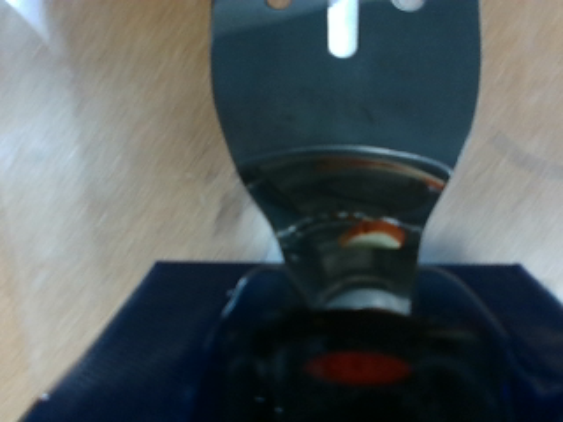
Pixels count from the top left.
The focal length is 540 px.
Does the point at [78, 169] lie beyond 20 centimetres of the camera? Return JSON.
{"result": true}
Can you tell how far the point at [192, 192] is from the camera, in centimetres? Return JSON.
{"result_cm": 25.3}
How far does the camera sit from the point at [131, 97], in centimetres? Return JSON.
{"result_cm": 24.2}
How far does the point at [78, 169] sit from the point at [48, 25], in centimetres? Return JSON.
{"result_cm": 6.3}
